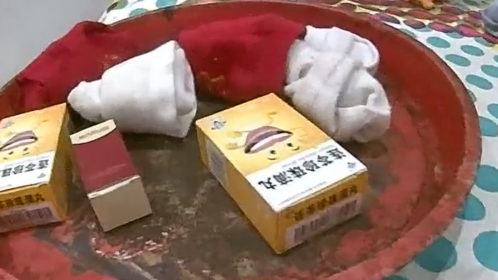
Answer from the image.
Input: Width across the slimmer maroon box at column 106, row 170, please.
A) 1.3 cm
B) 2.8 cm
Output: B
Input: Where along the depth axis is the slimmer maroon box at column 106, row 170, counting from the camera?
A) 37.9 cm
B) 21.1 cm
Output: B
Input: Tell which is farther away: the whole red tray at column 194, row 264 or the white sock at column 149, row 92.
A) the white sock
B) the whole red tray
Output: A
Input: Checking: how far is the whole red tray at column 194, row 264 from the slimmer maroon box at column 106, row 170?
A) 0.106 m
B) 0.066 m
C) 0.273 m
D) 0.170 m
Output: B
